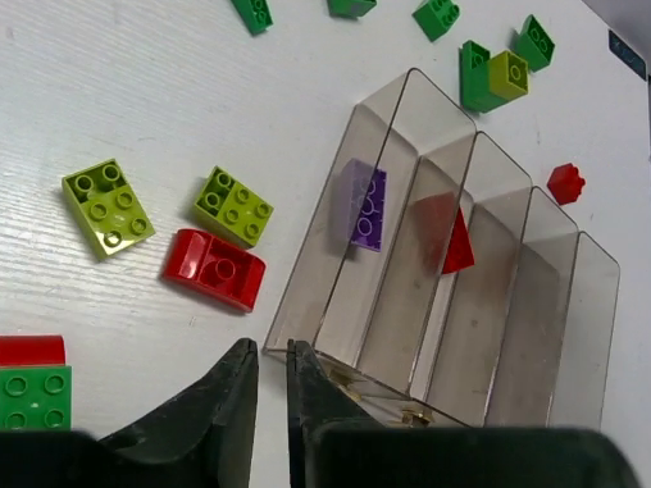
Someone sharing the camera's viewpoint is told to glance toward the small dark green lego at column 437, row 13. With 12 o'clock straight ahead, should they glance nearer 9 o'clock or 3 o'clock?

3 o'clock

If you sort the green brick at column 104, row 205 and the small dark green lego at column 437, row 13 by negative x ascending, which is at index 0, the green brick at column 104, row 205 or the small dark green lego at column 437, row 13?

the small dark green lego

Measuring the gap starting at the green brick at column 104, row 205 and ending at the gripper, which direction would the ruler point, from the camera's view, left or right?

right

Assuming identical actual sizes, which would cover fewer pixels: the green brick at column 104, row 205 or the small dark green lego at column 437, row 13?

the small dark green lego

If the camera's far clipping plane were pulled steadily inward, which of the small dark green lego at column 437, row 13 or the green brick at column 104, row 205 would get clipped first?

the small dark green lego

